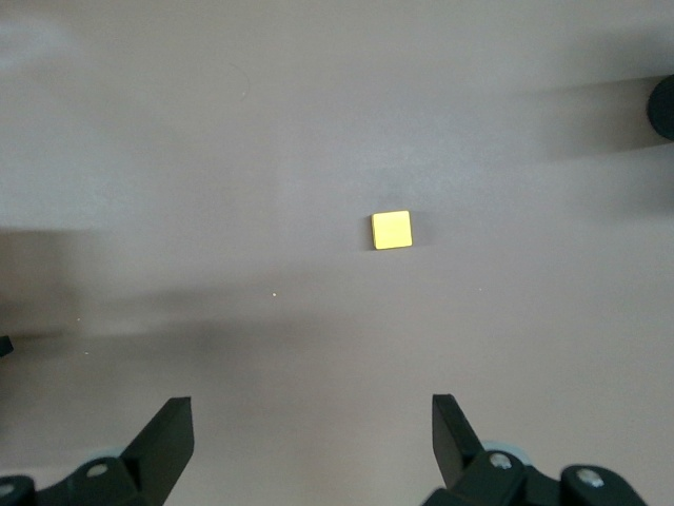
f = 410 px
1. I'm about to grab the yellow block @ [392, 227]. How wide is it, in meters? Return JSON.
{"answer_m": 0.053}
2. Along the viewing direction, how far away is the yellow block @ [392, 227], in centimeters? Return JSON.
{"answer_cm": 57.3}
